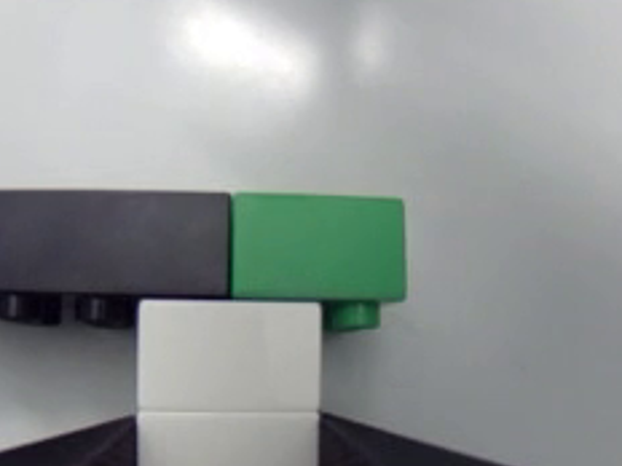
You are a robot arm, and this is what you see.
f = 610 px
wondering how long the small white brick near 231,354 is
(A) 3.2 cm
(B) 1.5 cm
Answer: (A) 3.2 cm
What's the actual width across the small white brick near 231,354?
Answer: 1.9 cm
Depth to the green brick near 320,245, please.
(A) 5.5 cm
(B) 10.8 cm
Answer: (B) 10.8 cm
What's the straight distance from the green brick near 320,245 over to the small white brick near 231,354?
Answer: 2.5 cm
